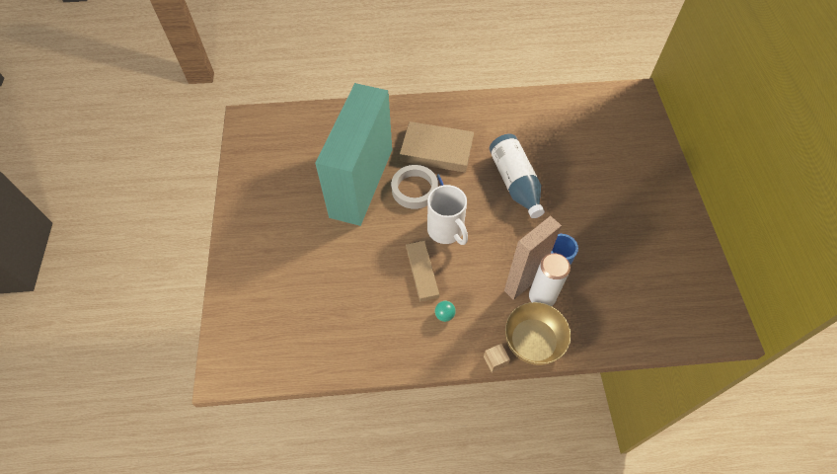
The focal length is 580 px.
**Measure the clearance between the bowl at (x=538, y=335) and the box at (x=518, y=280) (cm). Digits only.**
3.1

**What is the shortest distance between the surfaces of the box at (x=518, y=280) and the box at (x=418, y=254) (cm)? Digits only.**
13.0

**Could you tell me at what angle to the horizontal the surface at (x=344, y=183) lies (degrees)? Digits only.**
90

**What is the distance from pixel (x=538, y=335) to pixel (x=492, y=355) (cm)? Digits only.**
10.9

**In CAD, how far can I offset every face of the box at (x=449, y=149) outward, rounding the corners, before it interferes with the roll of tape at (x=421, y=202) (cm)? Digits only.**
1.9

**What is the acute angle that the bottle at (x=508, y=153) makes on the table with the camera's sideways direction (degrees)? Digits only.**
73

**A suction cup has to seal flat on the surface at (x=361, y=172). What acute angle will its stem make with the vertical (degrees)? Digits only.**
90

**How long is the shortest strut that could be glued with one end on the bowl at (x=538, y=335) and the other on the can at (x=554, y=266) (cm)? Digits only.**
1.0

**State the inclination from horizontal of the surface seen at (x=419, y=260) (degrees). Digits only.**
0

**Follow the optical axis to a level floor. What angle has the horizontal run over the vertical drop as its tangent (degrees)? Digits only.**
31

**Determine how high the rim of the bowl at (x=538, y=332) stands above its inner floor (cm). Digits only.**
3.9

